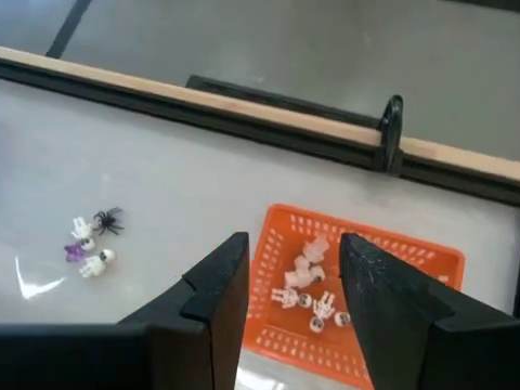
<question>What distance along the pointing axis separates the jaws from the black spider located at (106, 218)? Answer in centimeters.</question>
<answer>22.8</answer>
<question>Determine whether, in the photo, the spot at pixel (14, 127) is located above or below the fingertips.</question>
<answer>above</answer>
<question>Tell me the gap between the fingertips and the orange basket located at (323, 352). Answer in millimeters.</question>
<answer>216</answer>
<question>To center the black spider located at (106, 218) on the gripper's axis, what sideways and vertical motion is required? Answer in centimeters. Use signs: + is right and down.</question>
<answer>[-17.5, 9.3]</answer>
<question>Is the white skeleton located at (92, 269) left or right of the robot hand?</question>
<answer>left</answer>
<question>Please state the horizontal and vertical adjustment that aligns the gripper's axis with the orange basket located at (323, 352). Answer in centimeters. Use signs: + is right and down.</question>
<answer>[3.4, 16.9]</answer>
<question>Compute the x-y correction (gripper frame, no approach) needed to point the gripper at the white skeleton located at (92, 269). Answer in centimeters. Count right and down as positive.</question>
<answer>[-18.1, 13.2]</answer>
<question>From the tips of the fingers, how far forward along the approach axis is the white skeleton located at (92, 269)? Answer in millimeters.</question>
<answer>195</answer>
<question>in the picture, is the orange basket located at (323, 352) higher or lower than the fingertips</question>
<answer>lower</answer>
